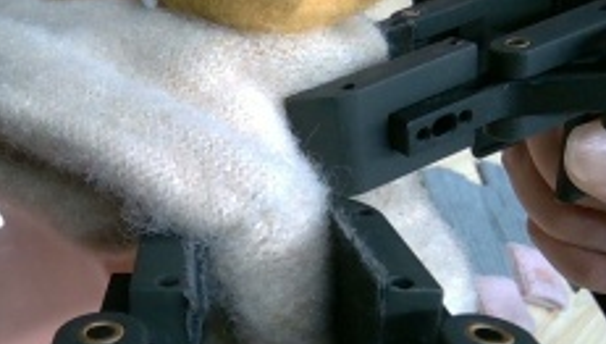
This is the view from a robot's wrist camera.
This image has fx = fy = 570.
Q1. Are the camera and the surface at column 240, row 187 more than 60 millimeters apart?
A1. yep

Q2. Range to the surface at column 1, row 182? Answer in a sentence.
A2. It's about 89 millimeters away.

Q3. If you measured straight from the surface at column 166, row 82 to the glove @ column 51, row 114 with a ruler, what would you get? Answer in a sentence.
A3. I get 23 millimeters.

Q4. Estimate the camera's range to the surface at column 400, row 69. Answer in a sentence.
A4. It's 102 millimeters away.

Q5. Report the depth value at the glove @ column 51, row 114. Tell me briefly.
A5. 85 millimeters, roughly.

